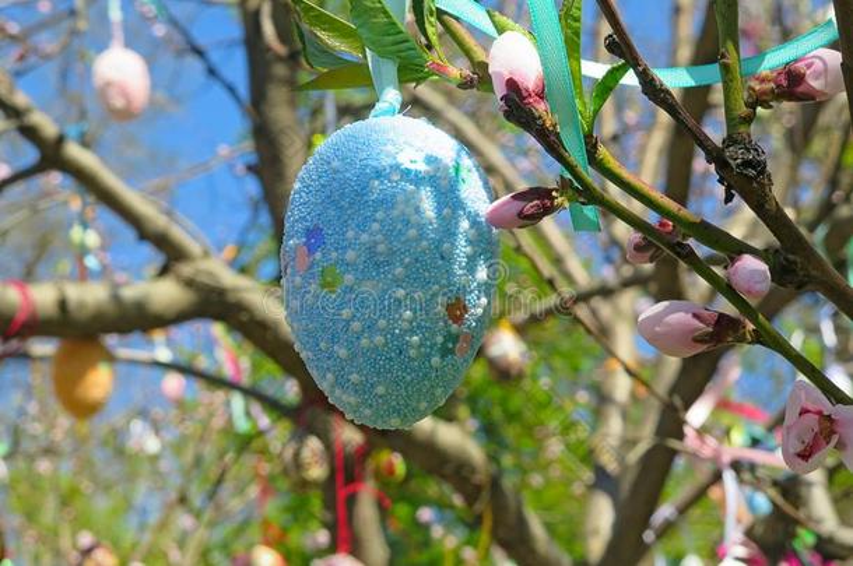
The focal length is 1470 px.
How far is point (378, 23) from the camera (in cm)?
54.9
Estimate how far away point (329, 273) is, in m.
0.567
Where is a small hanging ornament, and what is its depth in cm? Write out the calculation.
Pixel: (83, 376)
Edge pixels: (81, 338), (84, 418)
Size in the image = √((84 − 81)² + (418 − 338)²) = 80 px
Real size ≈ 5.9 cm
Depth = focal length × real size / size in the image = 1470 × 5.9 / 80 = 108.4 cm
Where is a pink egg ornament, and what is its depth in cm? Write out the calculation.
Pixel: (122, 83)
Edge pixels: (113, 45), (132, 119)
Size in the image = √((132 − 113)² + (119 − 45)²) = 76 px
Real size ≈ 6.1 cm
Depth = focal length × real size / size in the image = 1470 × 6.1 / 76 = 118.0 cm
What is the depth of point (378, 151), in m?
0.573
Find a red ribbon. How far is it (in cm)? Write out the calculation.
Pixel: (340, 489)
Edge pixels: (336, 412), (344, 552)
Size in the image = √((344 − 336)² + (552 − 412)²) = 140 px
Real size ≈ 10.5 cm
Depth = focal length × real size / size in the image = 1470 × 10.5 / 140 = 110.2 cm
